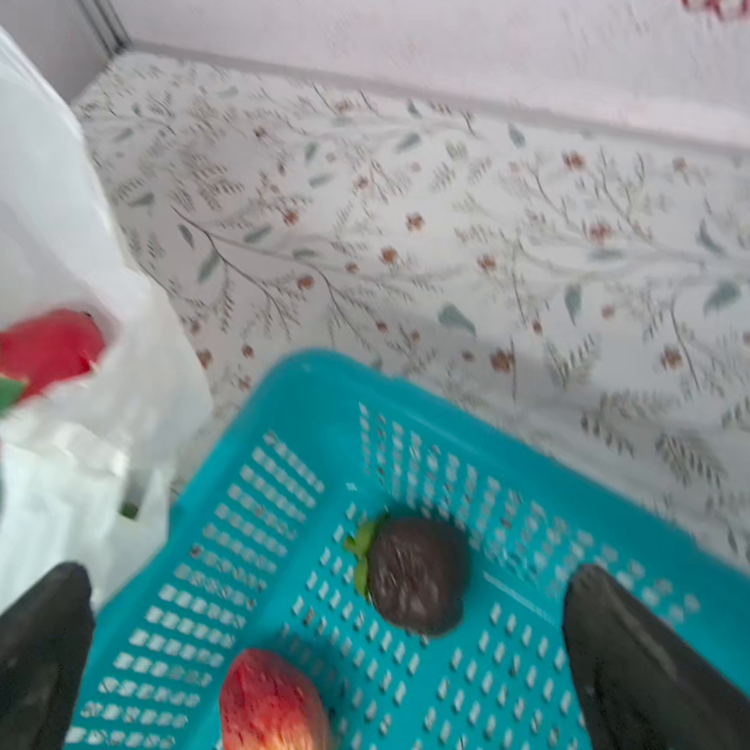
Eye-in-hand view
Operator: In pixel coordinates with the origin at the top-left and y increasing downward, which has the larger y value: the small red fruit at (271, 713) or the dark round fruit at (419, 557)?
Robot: The small red fruit.
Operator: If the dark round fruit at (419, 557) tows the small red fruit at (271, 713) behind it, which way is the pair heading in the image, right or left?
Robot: Right.
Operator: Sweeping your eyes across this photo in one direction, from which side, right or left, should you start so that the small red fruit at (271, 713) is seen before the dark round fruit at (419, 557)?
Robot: Left.
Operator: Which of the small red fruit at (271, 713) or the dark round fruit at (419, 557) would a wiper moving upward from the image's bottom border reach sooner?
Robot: The small red fruit.
